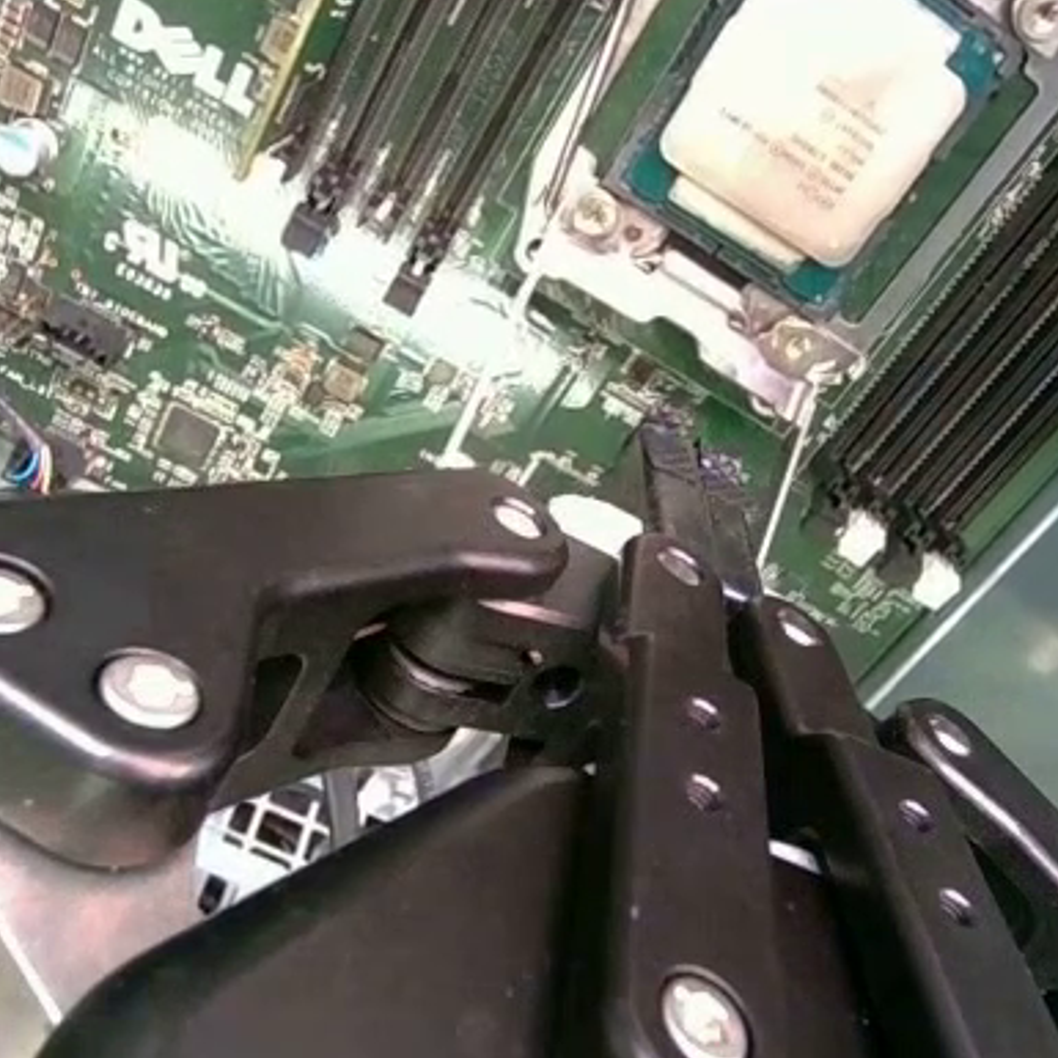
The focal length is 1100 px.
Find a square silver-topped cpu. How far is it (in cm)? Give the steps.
Position in the image: (831, 108)
Edge pixels: (715, 38), (914, 181)
Apparent size = sqrt((914 - 715)^2 + (181 - 38)^2) = 245 px
Physical size: about 4.3 cm
Depth = focal length * physical size / apparent size = 1100 * 4.3 / 245 = 19.3 cm
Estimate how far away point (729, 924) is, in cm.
7.1
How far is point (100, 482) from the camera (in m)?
0.239
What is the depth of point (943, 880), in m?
0.087
